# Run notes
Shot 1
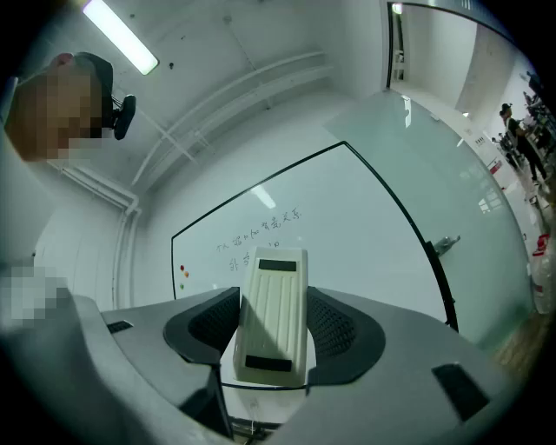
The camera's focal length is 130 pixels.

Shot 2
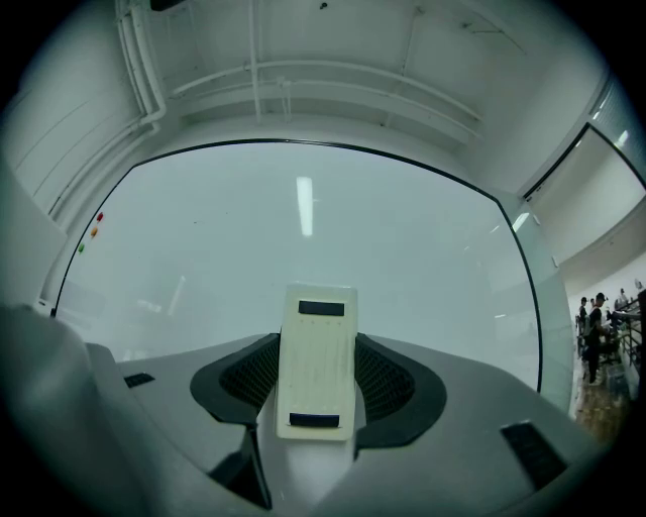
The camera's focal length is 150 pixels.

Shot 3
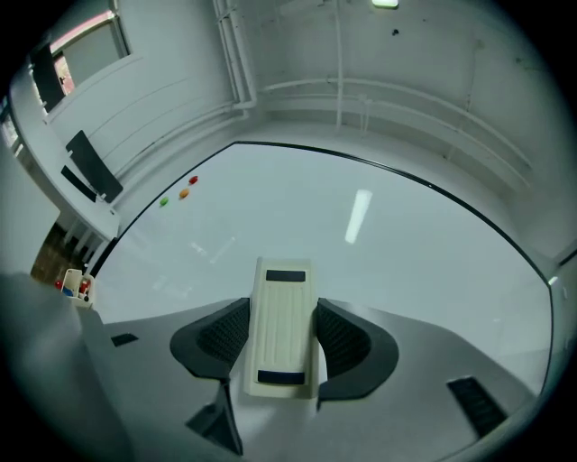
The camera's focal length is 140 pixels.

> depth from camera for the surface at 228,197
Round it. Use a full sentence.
From the lens, the surface at 228,197 is about 25 cm away.
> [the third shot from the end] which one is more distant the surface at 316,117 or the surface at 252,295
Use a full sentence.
Of the surface at 316,117 and the surface at 252,295, the camera is farther from the surface at 316,117.
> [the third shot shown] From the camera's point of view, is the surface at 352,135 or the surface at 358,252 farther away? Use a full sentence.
Between the surface at 358,252 and the surface at 352,135, the one lying at greater depth is the surface at 352,135.
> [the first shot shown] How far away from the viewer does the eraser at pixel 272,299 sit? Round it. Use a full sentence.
Looking through the camera, the eraser at pixel 272,299 is about 10 cm away.
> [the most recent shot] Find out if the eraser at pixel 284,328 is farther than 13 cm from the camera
no
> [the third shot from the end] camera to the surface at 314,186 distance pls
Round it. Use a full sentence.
The distance between the lens and the surface at 314,186 is 53 cm.
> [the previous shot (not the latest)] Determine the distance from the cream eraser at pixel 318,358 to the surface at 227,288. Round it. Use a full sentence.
The direct distance between the cream eraser at pixel 318,358 and the surface at 227,288 works out to 11 cm.
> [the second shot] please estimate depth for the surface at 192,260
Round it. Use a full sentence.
From the look of it, the surface at 192,260 is 14 cm from the camera.
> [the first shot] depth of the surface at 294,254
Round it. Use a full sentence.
The range from the camera to the surface at 294,254 is 11 cm.
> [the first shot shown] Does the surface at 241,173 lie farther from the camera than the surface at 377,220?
yes
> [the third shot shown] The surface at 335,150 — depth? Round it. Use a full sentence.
The camera depth at the surface at 335,150 is 107 cm.
